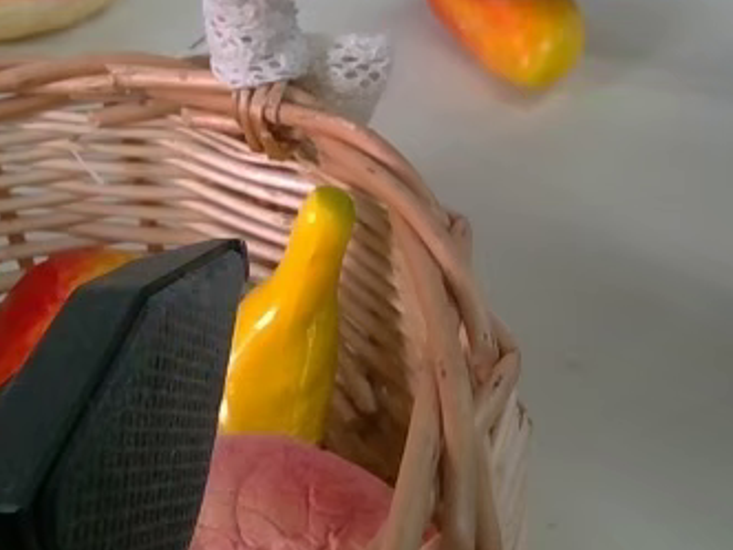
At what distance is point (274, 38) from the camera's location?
0.589ft

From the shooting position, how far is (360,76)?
191 mm

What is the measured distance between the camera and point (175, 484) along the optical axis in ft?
0.278

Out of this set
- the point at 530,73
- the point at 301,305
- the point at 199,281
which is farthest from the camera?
the point at 530,73

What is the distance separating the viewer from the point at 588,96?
352 millimetres

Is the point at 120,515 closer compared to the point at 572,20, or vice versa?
the point at 120,515

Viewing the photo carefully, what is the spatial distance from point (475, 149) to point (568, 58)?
6.0cm

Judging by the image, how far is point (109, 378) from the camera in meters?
0.071

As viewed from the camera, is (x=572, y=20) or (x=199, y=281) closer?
(x=199, y=281)

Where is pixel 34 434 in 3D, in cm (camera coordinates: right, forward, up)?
(-2.4, 6.6, -1.1)

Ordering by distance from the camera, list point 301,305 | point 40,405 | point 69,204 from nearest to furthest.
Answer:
point 40,405, point 301,305, point 69,204

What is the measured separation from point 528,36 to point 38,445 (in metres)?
0.310

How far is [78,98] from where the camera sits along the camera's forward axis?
207 millimetres

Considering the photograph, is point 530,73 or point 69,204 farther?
point 530,73

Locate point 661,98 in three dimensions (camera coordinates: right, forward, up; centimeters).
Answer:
(12.2, 34.9, 7.3)

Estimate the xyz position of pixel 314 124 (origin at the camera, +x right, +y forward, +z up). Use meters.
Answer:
(-0.010, 0.175, 0.030)

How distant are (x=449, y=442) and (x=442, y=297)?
0.027 meters

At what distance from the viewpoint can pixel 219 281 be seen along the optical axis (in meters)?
0.098

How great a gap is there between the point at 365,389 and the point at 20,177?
0.100 meters

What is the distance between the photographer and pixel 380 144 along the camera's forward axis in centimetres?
16.7

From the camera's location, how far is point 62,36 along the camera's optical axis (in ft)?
1.328

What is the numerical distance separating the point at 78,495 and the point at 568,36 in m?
0.316

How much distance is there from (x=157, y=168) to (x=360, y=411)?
3.01 inches
